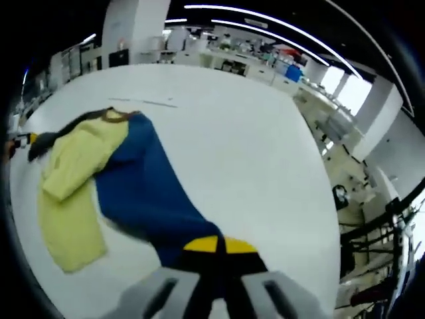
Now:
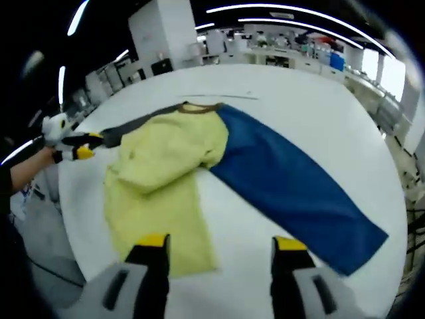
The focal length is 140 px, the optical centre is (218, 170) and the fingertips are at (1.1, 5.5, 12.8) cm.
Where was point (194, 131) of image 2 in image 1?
[103, 141]
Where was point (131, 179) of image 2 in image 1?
[49, 188]
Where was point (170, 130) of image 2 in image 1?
[87, 138]
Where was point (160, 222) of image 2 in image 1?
[68, 226]
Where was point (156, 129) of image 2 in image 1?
[78, 137]
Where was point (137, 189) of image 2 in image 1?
[54, 197]
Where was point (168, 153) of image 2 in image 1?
[78, 165]
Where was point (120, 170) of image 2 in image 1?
[46, 177]
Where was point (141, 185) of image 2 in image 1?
[55, 195]
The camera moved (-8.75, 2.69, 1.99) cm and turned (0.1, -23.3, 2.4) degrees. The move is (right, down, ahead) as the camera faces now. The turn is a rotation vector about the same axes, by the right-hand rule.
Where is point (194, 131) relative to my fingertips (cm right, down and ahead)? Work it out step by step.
In image 1: (103, 141)
Lens distortion: too large to triangulate
Depth ≈ 25.8 cm
Right of the camera ≈ -4.5 cm
Down from the camera ≈ -7.5 cm
From the fingertips = (right, down, depth) - fingertips = (-4.5, -7.5, 25.8) - (1.1, 5.5, 12.8) = (-5.6, -13.0, 13.0) cm
Would closing now pinch that exact spot? no
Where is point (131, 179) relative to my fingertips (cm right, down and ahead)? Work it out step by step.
In image 1: (49, 188)
Lens distortion: too large to triangulate
Depth ≈ 18.0 cm
Right of the camera ≈ -12.9 cm
Down from the camera ≈ 1.3 cm
From the fingertips = (right, down, depth) - fingertips = (-12.9, 1.3, 18.0) - (1.1, 5.5, 12.8) = (-14.0, -4.2, 5.2) cm
Would closing now pinch that exact spot? no
